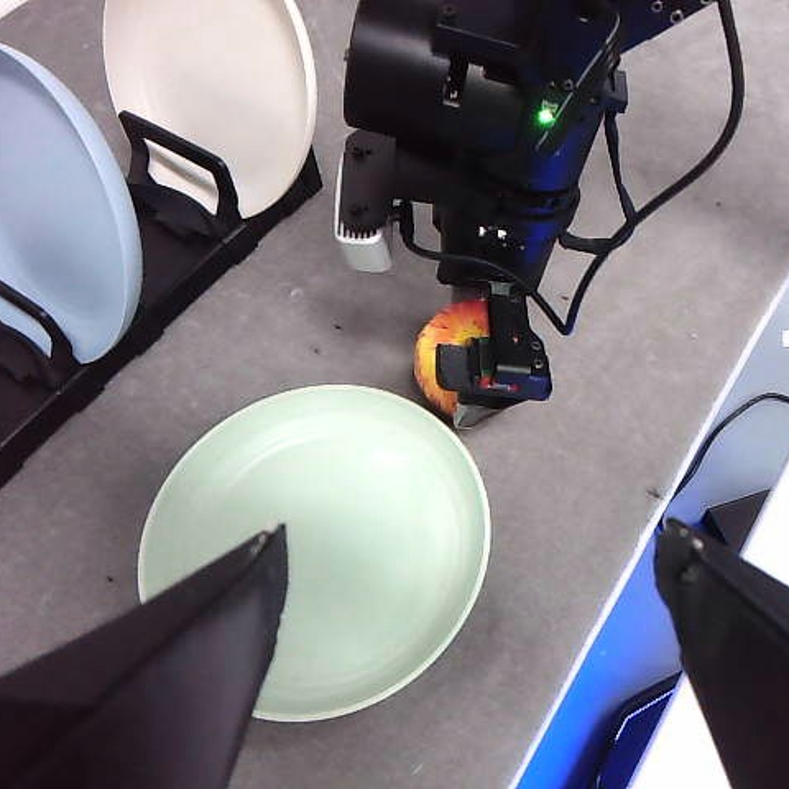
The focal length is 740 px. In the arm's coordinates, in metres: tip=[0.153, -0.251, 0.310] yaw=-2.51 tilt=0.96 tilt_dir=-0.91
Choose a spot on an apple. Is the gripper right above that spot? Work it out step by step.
Apple: at (429, 362)
Where the gripper would land: (501, 785)
Error right in the image ≈ -0.038 m
Error up in the image ≈ 0.220 m
Image right, in the arm's axes = (cos(yaw), sin(yaw)) = (cos(-2.51), sin(-2.51)) = (-0.807, -0.590)
Image up, in the arm's axes = (-sin(yaw), cos(yaw)) = (0.590, -0.807)
Move = error right · image right + error up · image up = -0.038 · (-0.807, -0.590) + 0.220 · (0.590, -0.807) = (0.160, -0.155) m
New position = tip + move = (0.153, -0.251) + (0.160, -0.155) = (0.313, -0.406) m
Distance to move = √(0.160² + (-0.155)²) = 0.223 m
Lined up (within 0.02 m)? 0.223 ≥ 0.02, so no
